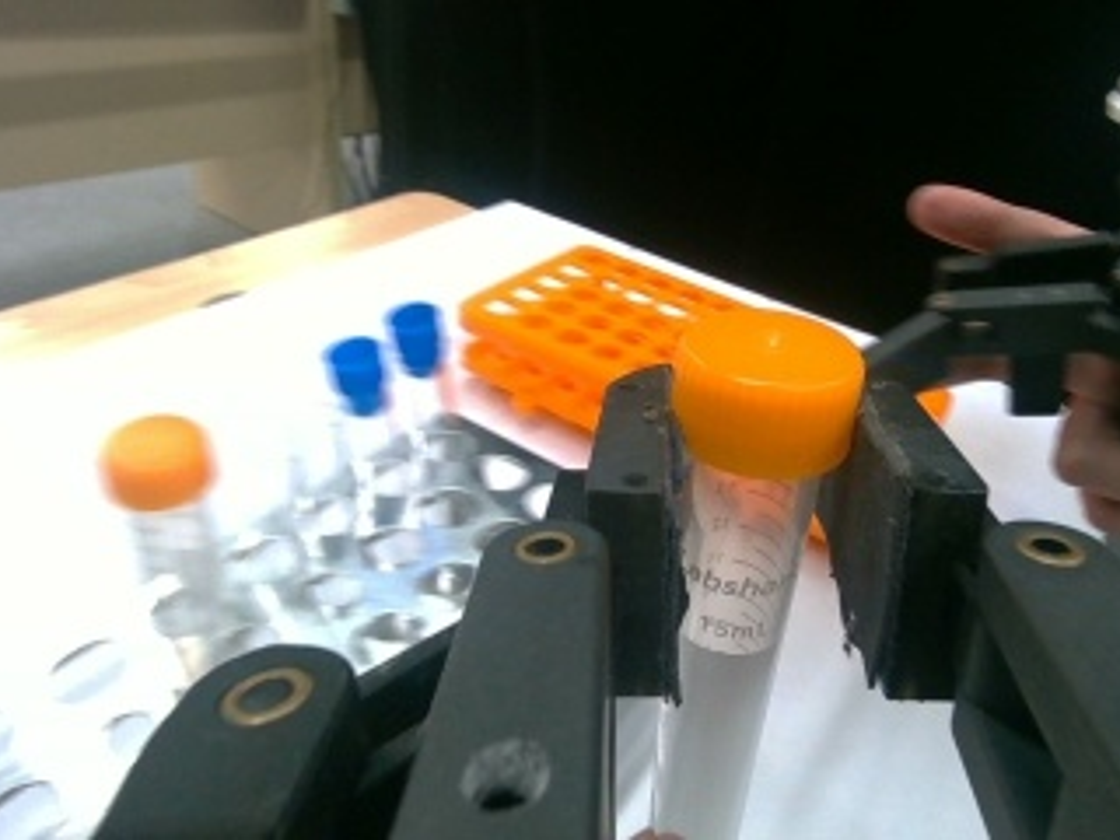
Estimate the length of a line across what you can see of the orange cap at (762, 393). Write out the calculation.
Physical size ≈ 2.3 cm
Edges: (672, 379), (855, 409)
Apparent size = √((855 − 672)² + (409 − 379)²) = 185 px
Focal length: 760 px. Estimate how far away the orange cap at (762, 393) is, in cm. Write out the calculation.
Depth = focal length × physical size / apparent size = 760 × 2.3 / 185 = 9.4 cm
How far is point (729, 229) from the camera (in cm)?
125.8
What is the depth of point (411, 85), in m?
1.37
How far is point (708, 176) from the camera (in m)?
1.24
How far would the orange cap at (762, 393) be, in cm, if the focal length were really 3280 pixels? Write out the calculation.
Depth = focal length × physical size / apparent size = 3280 × 2.3 / 185 = 40.8 cm
